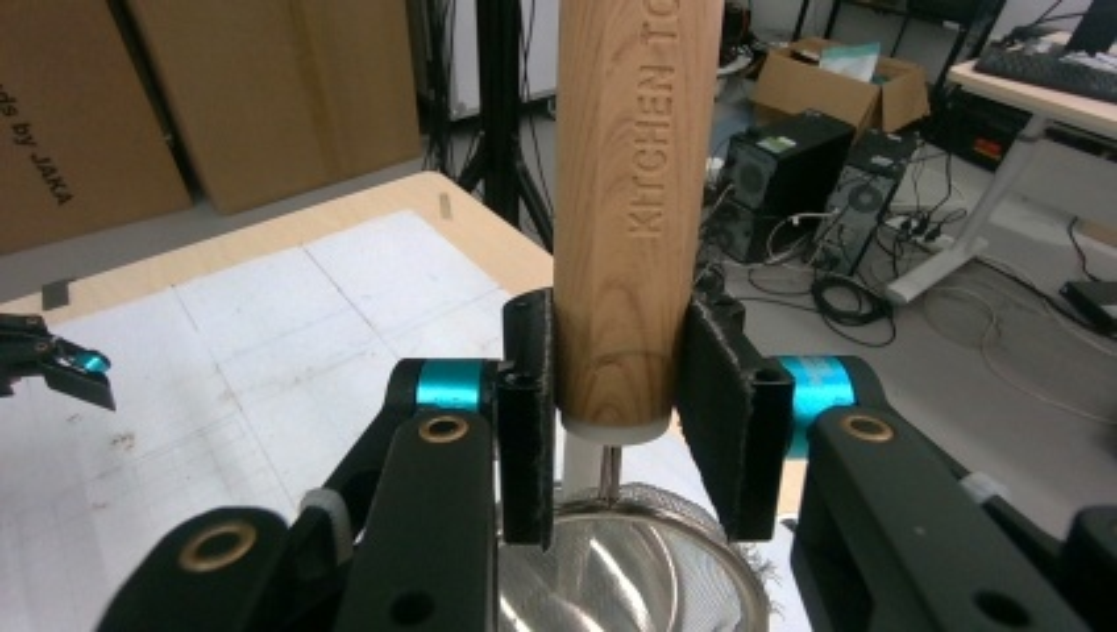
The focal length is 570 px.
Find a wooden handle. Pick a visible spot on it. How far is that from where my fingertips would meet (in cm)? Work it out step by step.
Where the fingertips would meet: at (602, 359), depth ≈ 11.2 cm
Wooden handle: at (638, 46), depth ≈ 8.7 cm
Forward = object depth - fingertip depth = 8.7 - 11.2 = -2.5 cm
Right of the fingertips ≈ 0.4 cm
Down from the fingertips ≈ -5.0 cm
Straight-line distance = sqrt(forward^2 + right^2 + down^2) = sqrt((-2.5)^2 + 0.4^2 + (-5.0)^2) = 5.6 cm
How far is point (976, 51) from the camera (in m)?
2.382
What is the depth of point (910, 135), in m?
2.477
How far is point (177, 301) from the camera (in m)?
0.549
